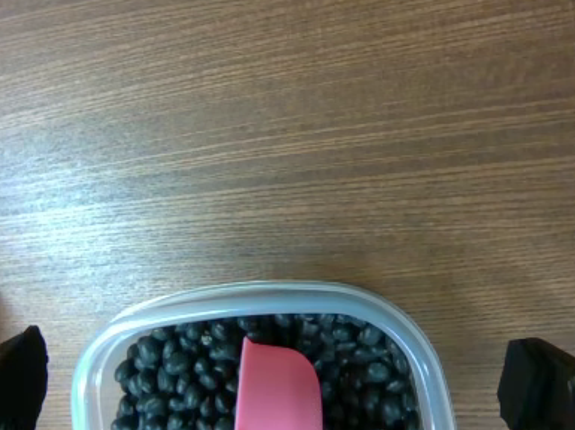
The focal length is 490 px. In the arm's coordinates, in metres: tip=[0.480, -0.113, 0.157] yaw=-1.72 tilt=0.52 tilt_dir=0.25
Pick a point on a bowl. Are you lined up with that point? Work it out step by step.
Bowl: at (265, 296)
Going straight down, the gripper lands at: (336, 283)
Offset right in the picture ≈ -0.028 m
Offset up in the picture ≈ -0.006 m
Picture right, in the arm's axes = (cos(yaw), sin(yaw)) = (cos(-1.72), sin(-1.72)) = (-0.149, -0.989)
Picture up, in the arm's axes = (-sin(yaw), cos(yaw)) = (0.989, -0.149)
Move = offset right × picture right + offset up × picture up = -0.028 × (-0.149, -0.989) + (-0.006) × (0.989, -0.149) = (-0.002, 0.029) m
New position = tip + move = (0.480, -0.113) + (-0.002, 0.029) = (0.478, -0.084) m
Distance to move = √((-0.002)² + 0.029²) = 0.029 m
Lined up (within 0.02 m)? 0.029 ≥ 0.02, so no
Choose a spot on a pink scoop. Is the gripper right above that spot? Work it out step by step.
Pink scoop: at (278, 427)
Going straight down, the gripper lands at: (336, 283)
Offset right in the picture ≈ -0.021 m
Offset up in the picture ≈ -0.056 m
Picture right, in the arm's axes = (cos(yaw), sin(yaw)) = (cos(-1.72), sin(-1.72)) = (-0.149, -0.989)
Picture up, in the arm's axes = (-sin(yaw), cos(yaw)) = (0.989, -0.149)
Move = offset right × picture right + offset up × picture up = -0.021 × (-0.149, -0.989) + (-0.056) × (0.989, -0.149) = (-0.052, 0.029) m
New position = tip + move = (0.480, -0.113) + (-0.052, 0.029) = (0.428, -0.084) m
Distance to move = √((-0.052)² + 0.029²) = 0.060 m
Lined up (within 0.02 m)? 0.060 ≥ 0.02, so no
